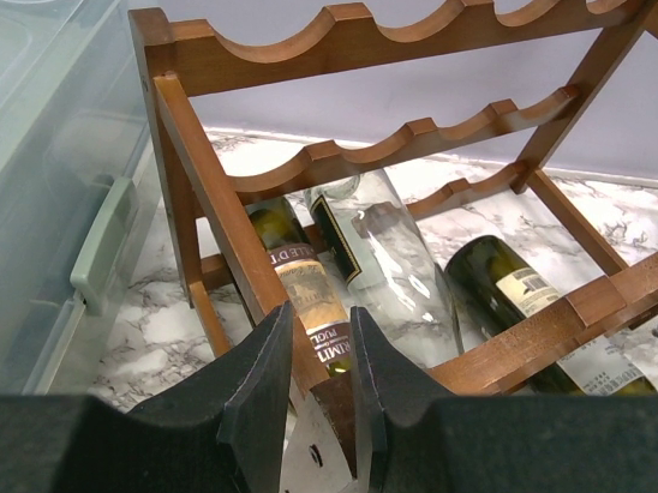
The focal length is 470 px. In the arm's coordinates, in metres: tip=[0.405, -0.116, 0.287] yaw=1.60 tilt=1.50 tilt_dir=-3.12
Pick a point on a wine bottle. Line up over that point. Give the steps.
Wine bottle: pixel (502, 290)
Going straight down, the gripper lands at: (310, 348)
Gap right in the picture ≈ 0.183 m
Gap up in the picture ≈ 0.144 m
Picture right, in the arm's axes = (cos(yaw), sin(yaw)) = (cos(1.60), sin(1.60)) = (-0.029, 1.000)
Picture up, in the arm's axes = (-sin(yaw), cos(yaw)) = (-1.000, -0.029)
Move = gap right × picture right + gap up × picture up = 0.183 × (-0.029, 1.000) + 0.144 × (-1.000, -0.029) = (-0.149, 0.179) m
Goal = tip + move = (0.405, -0.116) + (-0.149, 0.179) = (0.256, 0.063) m
Length of the move = √((-0.149)² + 0.179²) = 0.233 m
Lined up before moving (within 0.02 m)? 0.233 ≥ 0.02, so no
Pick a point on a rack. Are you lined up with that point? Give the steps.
Rack: pixel (187, 60)
Going straight down, the gripper lands at: (310, 348)
Gap right in the picture ≈ -0.070 m
Gap up in the picture ≈ 0.147 m
Picture right, in the arm's axes = (cos(yaw), sin(yaw)) = (cos(1.60), sin(1.60)) = (-0.029, 1.000)
Picture up, in the arm's axes = (-sin(yaw), cos(yaw)) = (-1.000, -0.029)
Move = gap right × picture right + gap up × picture up = -0.070 × (-0.029, 1.000) + 0.147 × (-1.000, -0.029) = (-0.145, -0.074) m
Goal = tip + move = (0.405, -0.116) + (-0.145, -0.074) = (0.260, -0.190) m
Length of the move = √((-0.145)² + (-0.074)²) = 0.163 m
Lined up (within 0.02 m)? 0.163 ≥ 0.02, so no
